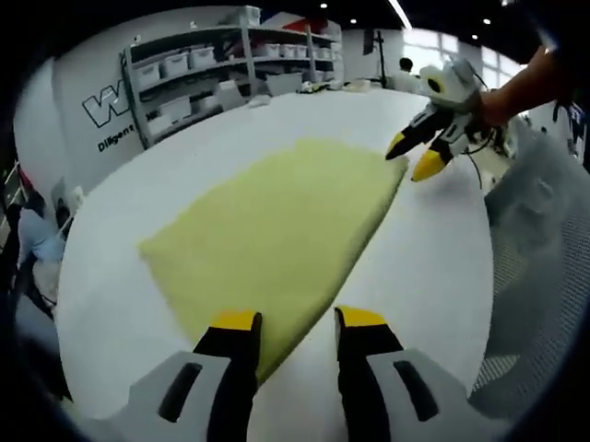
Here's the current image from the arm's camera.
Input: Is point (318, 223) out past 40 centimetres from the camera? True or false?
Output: False
